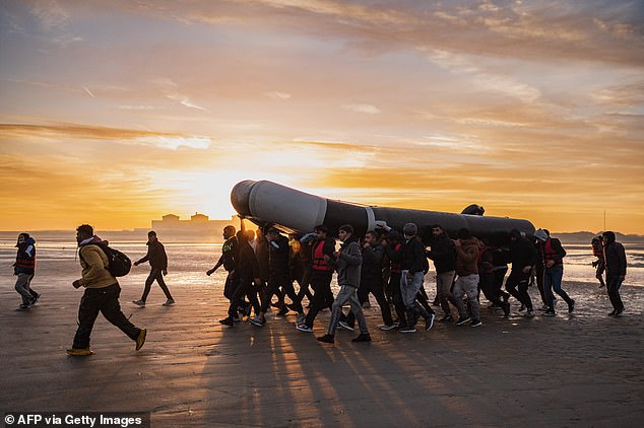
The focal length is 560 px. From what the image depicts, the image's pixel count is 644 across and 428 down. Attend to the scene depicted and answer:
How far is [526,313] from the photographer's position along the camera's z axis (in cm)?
1237

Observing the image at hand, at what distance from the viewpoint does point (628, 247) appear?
64750 mm

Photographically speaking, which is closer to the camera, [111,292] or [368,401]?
[368,401]

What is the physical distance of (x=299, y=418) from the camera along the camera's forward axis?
17.1 feet

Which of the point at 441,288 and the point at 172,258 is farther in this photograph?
the point at 172,258

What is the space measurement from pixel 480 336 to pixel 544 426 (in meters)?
4.70

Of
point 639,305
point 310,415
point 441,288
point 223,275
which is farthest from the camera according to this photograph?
point 223,275

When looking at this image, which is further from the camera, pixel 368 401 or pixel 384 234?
pixel 384 234

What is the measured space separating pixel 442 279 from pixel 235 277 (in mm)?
4125

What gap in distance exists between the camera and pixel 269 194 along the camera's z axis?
11.7 metres

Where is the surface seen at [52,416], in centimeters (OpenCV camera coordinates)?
(-250, 188, 521)

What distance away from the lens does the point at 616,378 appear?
6730mm

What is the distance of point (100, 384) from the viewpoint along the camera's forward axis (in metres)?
6.27

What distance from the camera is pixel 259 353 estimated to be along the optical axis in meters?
8.01

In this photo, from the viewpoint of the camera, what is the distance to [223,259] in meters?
11.8

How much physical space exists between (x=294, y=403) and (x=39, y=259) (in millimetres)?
31962

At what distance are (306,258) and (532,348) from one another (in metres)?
4.69

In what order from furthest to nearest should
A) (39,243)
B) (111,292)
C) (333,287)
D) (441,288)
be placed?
(39,243) > (333,287) > (441,288) > (111,292)

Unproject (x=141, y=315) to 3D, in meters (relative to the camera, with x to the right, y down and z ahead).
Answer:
(-3.68, 2.08, 11.45)

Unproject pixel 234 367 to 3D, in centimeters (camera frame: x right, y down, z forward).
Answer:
(-112, 195, 712)

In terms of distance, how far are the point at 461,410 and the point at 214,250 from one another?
47917 millimetres

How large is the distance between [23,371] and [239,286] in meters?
4.22

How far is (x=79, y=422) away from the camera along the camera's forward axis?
512 cm
